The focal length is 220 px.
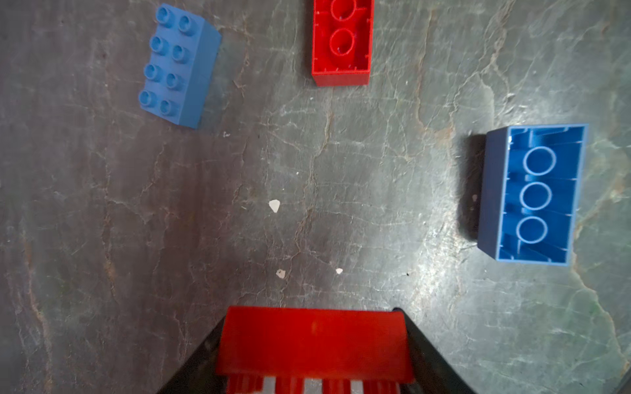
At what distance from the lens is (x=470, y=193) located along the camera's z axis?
134 millimetres

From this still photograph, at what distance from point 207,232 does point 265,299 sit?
66 millimetres

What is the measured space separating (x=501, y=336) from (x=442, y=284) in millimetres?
46

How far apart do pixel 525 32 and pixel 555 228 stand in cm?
9.9

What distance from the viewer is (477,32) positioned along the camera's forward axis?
124 millimetres

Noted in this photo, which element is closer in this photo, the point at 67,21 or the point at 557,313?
the point at 557,313

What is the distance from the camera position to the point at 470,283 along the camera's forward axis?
5.52 inches

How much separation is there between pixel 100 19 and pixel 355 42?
7.85 inches

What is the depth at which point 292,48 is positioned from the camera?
145 millimetres

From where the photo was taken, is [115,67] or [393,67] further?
[115,67]

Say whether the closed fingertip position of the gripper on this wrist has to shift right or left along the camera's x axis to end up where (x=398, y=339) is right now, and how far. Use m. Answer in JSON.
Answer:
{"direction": "right", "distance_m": 0.026}

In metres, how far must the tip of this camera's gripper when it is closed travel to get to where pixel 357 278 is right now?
0.07

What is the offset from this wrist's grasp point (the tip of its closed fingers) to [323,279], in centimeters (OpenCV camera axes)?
(0.7, 0.6, 6.4)

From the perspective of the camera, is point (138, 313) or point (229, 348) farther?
point (138, 313)

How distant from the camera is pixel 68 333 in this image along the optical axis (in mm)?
219

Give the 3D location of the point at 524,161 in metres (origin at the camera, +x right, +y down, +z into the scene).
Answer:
(0.104, -0.015, 0.109)

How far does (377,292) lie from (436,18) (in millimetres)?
162

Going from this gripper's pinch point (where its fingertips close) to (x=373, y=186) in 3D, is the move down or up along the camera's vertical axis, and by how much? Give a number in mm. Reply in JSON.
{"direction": "up", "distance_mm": 56}

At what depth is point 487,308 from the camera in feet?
0.46

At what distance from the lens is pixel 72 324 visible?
0.709ft

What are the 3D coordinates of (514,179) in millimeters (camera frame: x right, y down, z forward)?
(107, -8, 117)

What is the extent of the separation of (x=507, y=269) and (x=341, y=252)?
101 mm

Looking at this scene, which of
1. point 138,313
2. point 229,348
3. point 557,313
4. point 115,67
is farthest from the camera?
point 138,313

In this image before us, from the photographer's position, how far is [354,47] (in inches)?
4.75

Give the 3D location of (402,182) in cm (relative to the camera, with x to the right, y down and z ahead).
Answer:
(5.6, -0.8, 14.1)

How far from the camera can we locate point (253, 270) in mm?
170

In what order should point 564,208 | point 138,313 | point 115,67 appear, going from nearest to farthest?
point 564,208 < point 115,67 < point 138,313
